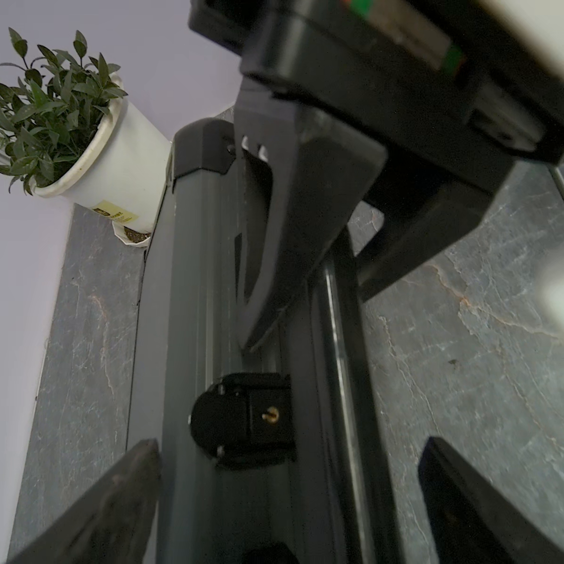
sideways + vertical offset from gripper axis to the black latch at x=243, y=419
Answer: left by 1.2 centimeters, up by 1.1 centimeters
